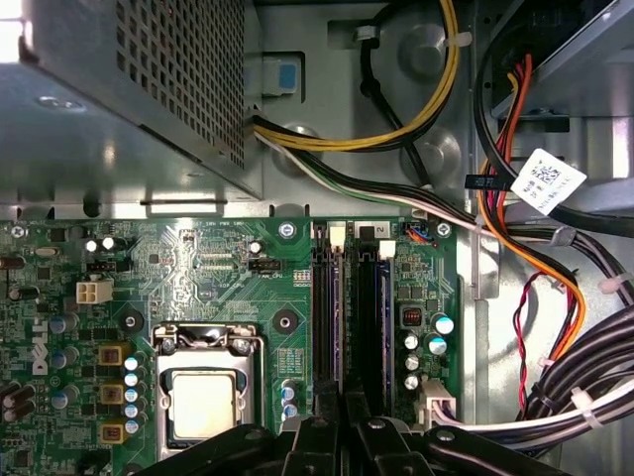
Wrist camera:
The z-distance from the camera to the CPU socket at 202,397 is 7.1 in.
Straight-line distance, the CPU socket at 202,397 to pixel 550,203: 6.3 in.
The Euclidean distance from pixel 625,325 to pixel 216,455 measures 4.9 in.
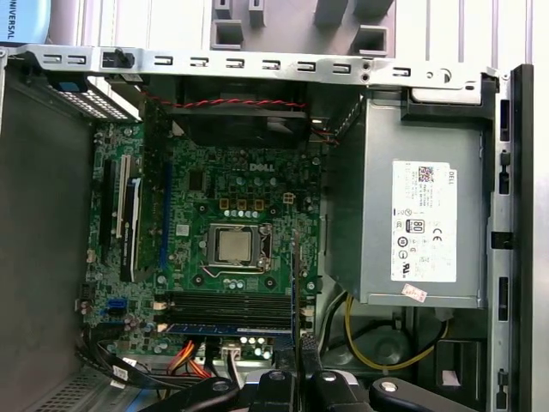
The z-distance from the camera to pixel 334,118 is 12.0 in.
Straight-line distance, the blue stick at 227,327 to the processor socket at 234,247: 3.2 in.
The Euclidean distance from the grey power supply at 420,222 to pixel 506,43 measures 12.6 in.
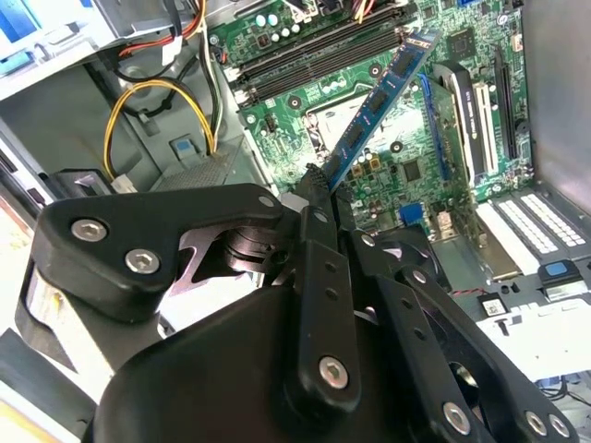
The z-distance from the camera to the green motherboard at 406,166 is 14.1 in.
Straight-line distance, the green motherboard at 406,166 to pixel 582,195: 5.7 in.
The Euclidean distance from pixel 38,55 to pixel 512,57 measures 13.3 in.
